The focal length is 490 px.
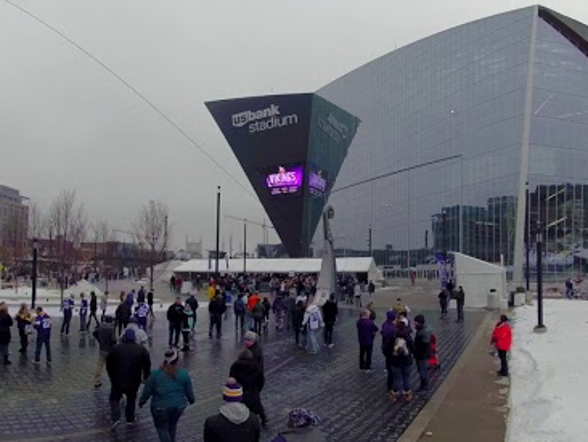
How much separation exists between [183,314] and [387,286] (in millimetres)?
40357

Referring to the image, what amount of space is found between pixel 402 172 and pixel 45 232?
48.6 m

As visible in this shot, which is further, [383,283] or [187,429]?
[383,283]

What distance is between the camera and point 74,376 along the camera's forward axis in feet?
37.7

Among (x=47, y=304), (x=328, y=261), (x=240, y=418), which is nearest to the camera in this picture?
(x=240, y=418)

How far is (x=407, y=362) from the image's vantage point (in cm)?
891

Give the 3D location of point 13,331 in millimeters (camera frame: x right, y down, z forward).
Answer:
(-10210, 4166, 19689)

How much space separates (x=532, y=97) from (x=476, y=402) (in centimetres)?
5925

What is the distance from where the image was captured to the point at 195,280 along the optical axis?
54316mm

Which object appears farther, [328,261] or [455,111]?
[455,111]

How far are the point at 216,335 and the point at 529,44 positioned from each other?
196 ft

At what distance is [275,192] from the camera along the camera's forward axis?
177ft

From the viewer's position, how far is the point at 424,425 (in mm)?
7254

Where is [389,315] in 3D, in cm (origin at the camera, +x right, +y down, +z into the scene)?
(211, 208, 1053)

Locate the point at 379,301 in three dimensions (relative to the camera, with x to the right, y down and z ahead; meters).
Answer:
(6.02, 5.60, 33.53)

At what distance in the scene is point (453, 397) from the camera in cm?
883

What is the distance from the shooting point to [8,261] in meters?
60.0

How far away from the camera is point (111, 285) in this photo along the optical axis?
1929 inches

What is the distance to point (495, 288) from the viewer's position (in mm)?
27093

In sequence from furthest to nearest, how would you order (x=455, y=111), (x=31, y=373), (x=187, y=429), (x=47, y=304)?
(x=455, y=111)
(x=47, y=304)
(x=31, y=373)
(x=187, y=429)

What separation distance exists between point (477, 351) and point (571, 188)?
49979mm

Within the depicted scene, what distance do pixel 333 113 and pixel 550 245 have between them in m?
28.7

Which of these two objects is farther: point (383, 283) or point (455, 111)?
point (455, 111)
